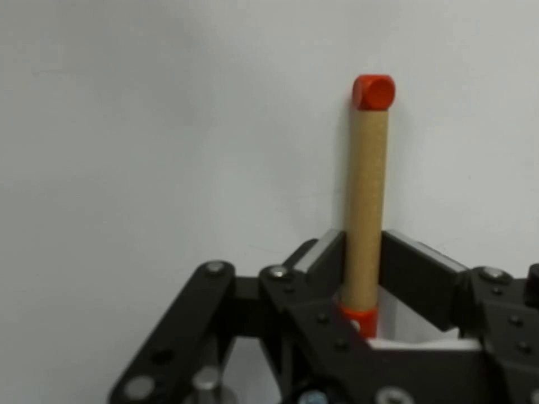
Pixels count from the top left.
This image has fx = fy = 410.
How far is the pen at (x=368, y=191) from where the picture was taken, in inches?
About 5.7 in.
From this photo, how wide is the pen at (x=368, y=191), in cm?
The pen at (x=368, y=191): about 1.3 cm.
